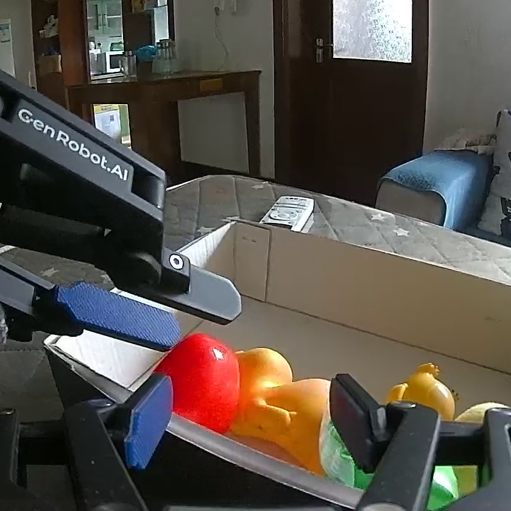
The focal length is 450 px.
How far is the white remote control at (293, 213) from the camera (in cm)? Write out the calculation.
Real size ≈ 5.2 cm
Edge pixels: (269, 210), (312, 216)
Size in pixels = √((312 − 269)² + (216 − 210)²) = 43 px
Distance from the camera = focal length × real size ÷ size in pixels = 450 × 5.2 ÷ 43 = 54.4 cm
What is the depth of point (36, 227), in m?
0.116
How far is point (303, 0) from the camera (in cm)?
213.5
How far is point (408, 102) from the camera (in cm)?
200.2
